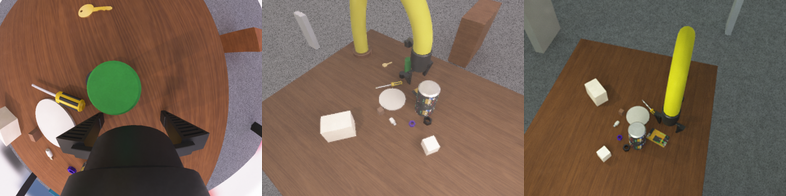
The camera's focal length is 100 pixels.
<question>Give the depth of the block @ (x=35, y=135) relative to the camera. Answer in a sentence.</question>
<answer>I'd say 5.3 inches.</answer>
<question>Next: the screwdriver @ (x=66, y=99) or the plug @ (x=49, y=154), which is closer to the camera? Answer in a sentence.</question>
<answer>The screwdriver is nearer the lens.</answer>
<question>camera-to-key @ (x=91, y=9) minus camera-to-cylinder @ (x=114, y=87)? Answer in a sentence.</question>
<answer>The key @ (x=91, y=9) is 1.9 inches farther back.</answer>
<question>Camera-wise, the coaster @ (x=53, y=120) or the nut @ (x=72, y=169), which is closer? Answer in a sentence.</question>
<answer>Pretty sure it's the coaster.</answer>
<question>Where along the depth axis is the spot at (x=230, y=102), counting from the camera? Answer in a sentence.</question>
<answer>That's 36.5 inches.</answer>
<question>Checking: how far is the spot at (x=116, y=14) from my camera right now? Tell me briefly.</question>
<answer>Roughly 3.9 inches.</answer>
<question>The spot at (x=230, y=39) and the spot at (x=135, y=55): which one is nearer to the camera? Answer in a sentence.</question>
<answer>The nearer one is the spot at (x=135, y=55).</answer>
